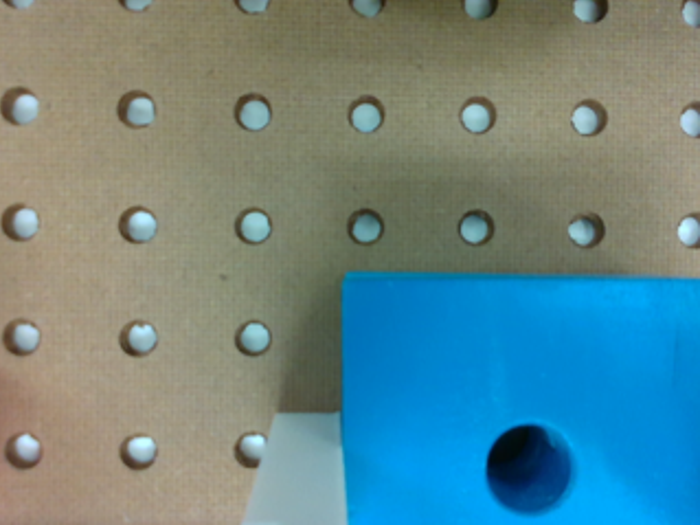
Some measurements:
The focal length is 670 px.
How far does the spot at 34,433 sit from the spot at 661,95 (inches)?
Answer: 6.3 in
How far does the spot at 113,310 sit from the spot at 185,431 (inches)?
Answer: 1.2 in
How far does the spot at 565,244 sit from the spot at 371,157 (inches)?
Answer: 1.9 in
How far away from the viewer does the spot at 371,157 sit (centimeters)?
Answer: 15.2 cm
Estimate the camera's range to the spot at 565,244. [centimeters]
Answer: 15.5 cm
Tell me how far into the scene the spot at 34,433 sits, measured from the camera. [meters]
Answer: 0.151 m
